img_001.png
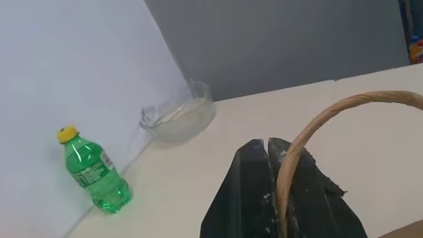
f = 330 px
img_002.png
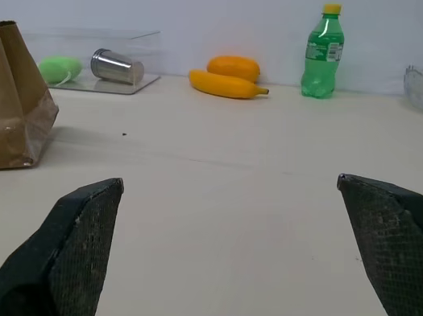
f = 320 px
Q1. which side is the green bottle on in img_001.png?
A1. left

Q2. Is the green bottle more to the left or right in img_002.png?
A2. right

